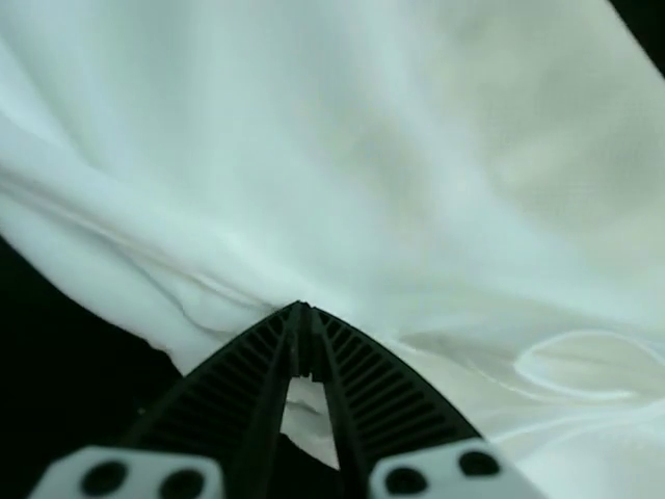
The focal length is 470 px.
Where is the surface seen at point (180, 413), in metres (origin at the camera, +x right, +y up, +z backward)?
(-0.028, -0.033, -0.092)

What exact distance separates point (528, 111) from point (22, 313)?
0.528ft

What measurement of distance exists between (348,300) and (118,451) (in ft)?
0.254

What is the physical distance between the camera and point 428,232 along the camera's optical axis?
138mm

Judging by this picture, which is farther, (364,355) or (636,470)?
(636,470)

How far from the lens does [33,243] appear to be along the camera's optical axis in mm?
134

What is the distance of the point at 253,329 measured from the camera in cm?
11.8

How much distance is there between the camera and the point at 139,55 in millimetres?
124

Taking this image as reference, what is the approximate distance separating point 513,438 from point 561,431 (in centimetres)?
1.6

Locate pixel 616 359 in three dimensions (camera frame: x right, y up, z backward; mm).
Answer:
(87, -35, -143)

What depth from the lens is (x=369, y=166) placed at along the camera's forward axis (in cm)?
13.4

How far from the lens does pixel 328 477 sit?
0.157m

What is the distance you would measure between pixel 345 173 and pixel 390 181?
1.3cm

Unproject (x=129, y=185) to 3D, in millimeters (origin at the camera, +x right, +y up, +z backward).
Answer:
(-54, 16, -130)

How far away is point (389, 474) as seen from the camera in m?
0.077

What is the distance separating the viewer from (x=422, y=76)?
0.126 meters

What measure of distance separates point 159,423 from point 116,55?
3.67 inches

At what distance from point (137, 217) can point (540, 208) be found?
0.374ft

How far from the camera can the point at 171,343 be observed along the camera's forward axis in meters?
0.141

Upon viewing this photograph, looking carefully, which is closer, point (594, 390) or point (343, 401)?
point (343, 401)

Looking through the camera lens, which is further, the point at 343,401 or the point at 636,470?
the point at 636,470
